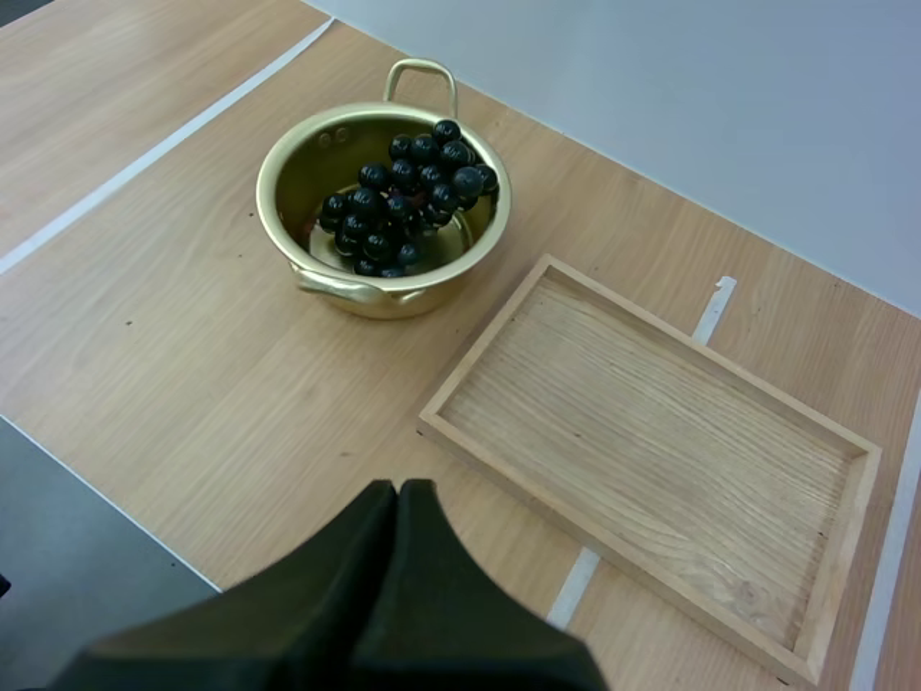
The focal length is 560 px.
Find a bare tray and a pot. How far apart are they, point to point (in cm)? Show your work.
Bare tray: at (649, 431), depth ≈ 37.1 cm
Pot: at (338, 279), depth ≈ 30.1 cm
Gap in the image plane ≈ 21.1 cm
Depth gap = 37.1 − 30.1 = 7.0 cm
Distance = √(gap in the image plane² + depth gap²) = √(21.1² + 7.0²) = 22.2 cm
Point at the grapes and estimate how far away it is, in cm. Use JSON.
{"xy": [402, 196], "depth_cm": 38.7}
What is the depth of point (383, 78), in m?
0.52
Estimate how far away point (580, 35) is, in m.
0.43
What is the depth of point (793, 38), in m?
0.35
